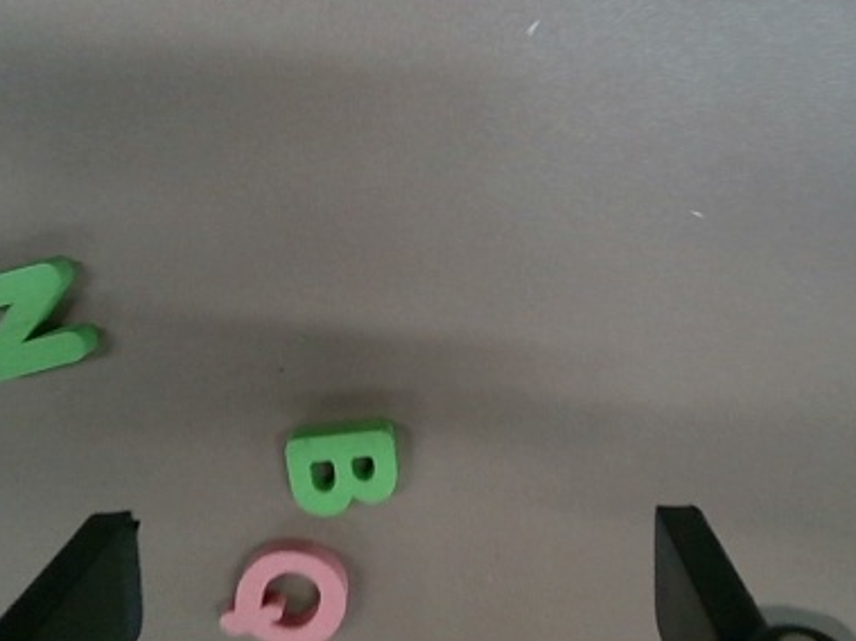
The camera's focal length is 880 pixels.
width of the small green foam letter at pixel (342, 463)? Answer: Just about 30 millimeters.
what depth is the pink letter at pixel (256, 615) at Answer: The pink letter at pixel (256, 615) sits about 259 millimeters away.
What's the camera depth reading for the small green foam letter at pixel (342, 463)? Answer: Close to 249 millimeters.
